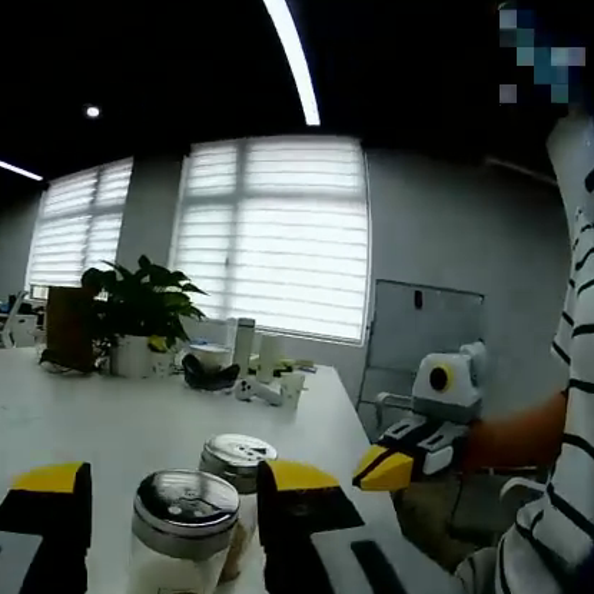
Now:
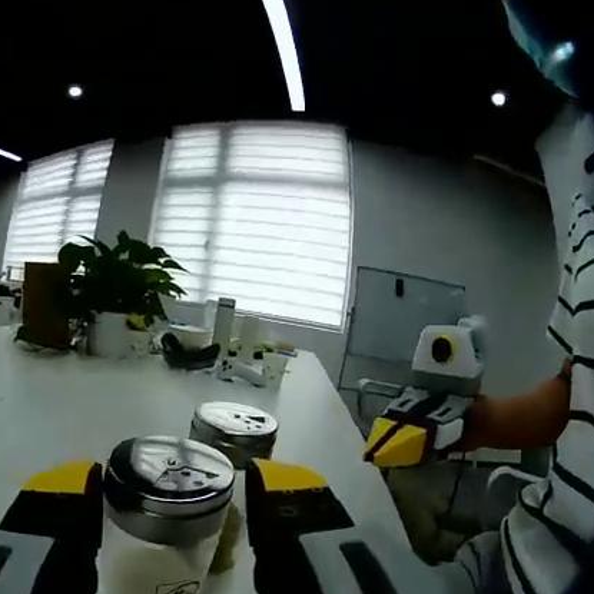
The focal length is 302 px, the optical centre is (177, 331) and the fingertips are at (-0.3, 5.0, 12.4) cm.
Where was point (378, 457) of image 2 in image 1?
[365, 482]
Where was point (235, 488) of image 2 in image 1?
[241, 509]
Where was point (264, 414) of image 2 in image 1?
[265, 445]
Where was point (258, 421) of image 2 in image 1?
[259, 452]
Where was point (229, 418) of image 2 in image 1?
[234, 451]
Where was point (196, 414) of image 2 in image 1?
[205, 447]
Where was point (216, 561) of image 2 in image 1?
[224, 573]
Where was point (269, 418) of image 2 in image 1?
[270, 449]
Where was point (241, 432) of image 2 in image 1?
[243, 464]
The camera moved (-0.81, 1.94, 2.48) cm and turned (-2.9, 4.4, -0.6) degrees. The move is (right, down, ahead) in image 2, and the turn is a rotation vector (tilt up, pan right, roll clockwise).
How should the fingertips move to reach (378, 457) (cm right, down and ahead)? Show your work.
Match in image 1: (365, 482)
Lens distortion: too large to triangulate
Estimated depth ~ 15.8 cm
Right of the camera ~ 13.7 cm
Down from the camera ~ 8.5 cm
From the fingertips = (right, down, depth) - fingertips = (13.7, 8.5, 15.8) - (-0.3, 5.0, 12.4) = (14.0, 3.5, 3.4) cm
Between the fingers? no
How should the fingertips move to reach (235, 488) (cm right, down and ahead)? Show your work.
Match in image 1: (241, 509)
Lens distortion: too large to triangulate
Estimated depth ~ 15.6 cm
Right of the camera ~ 3.4 cm
Down from the camera ~ 9.1 cm
From the fingertips = (right, down, depth) - fingertips = (3.4, 9.1, 15.6) - (-0.3, 5.0, 12.4) = (3.7, 4.1, 3.2) cm
Between the fingers? no
